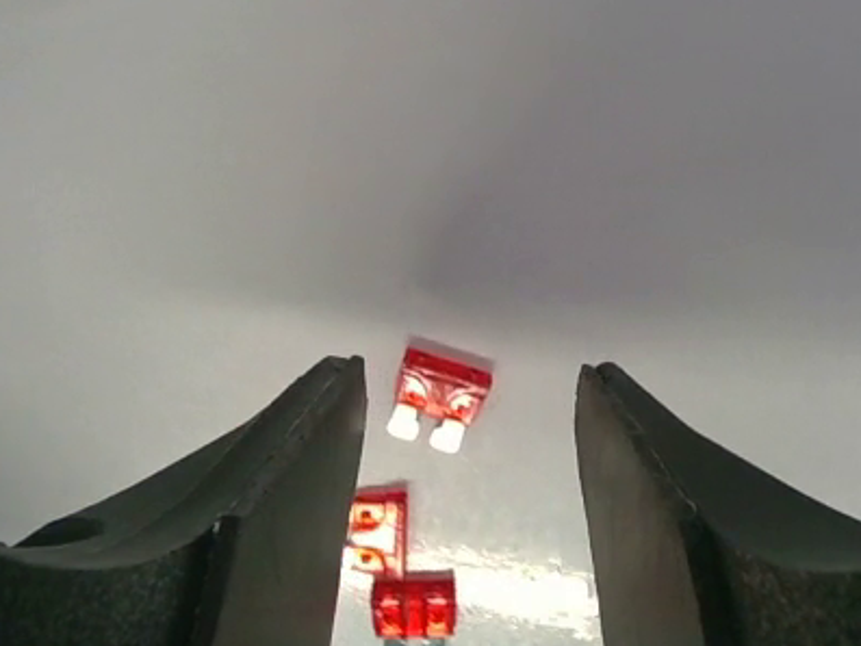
### What is the distance between the camera and the red fuse located at column 415, row 605? Answer in a sentence.
The red fuse located at column 415, row 605 lies at roughly 18.7 centimeters from the camera.

### How far do I need to slide sideways to line up with the red fuse located at column 415, row 605? Answer in a sentence.
To be in line with the red fuse located at column 415, row 605, the fingertips should slide 1.0 centimeters left.

